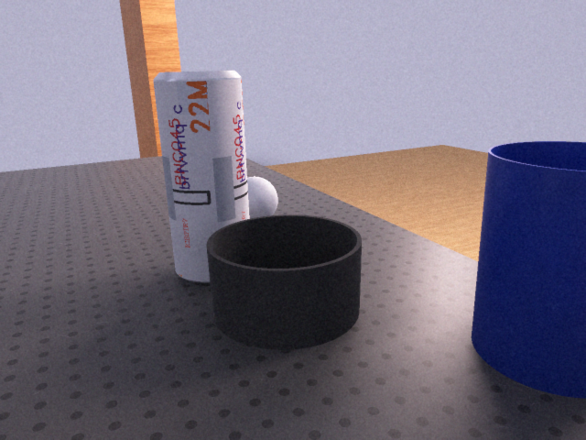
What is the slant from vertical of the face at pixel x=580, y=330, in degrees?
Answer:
1°
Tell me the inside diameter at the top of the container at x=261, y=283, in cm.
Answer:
8.1 centimetres
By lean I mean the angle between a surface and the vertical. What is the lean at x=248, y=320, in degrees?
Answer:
1°
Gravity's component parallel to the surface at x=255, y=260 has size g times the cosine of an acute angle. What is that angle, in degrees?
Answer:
1°
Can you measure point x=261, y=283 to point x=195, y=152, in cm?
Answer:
9.5 centimetres
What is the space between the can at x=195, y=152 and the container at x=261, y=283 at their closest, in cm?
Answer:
0.4 centimetres
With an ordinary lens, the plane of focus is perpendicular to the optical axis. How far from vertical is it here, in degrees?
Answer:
18°
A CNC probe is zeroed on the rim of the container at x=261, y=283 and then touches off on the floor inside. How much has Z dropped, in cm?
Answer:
3.8 centimetres
